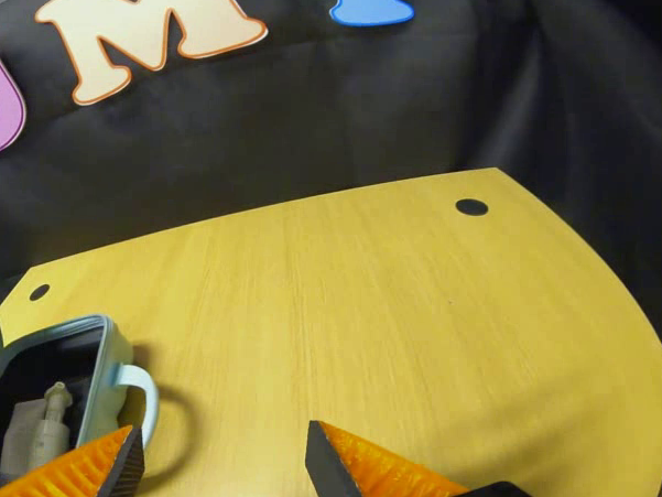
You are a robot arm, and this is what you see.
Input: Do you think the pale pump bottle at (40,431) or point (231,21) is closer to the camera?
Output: The pale pump bottle at (40,431)
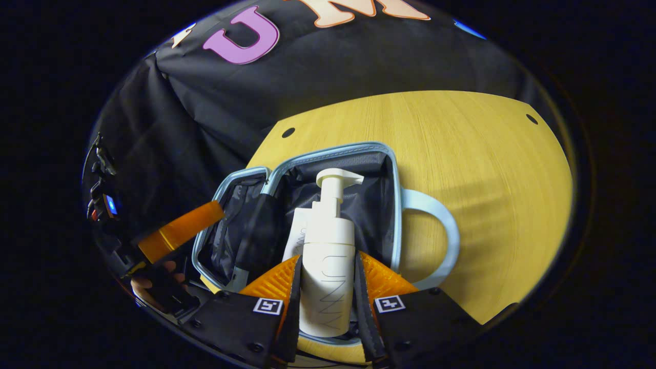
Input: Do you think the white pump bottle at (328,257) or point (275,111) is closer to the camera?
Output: The white pump bottle at (328,257)
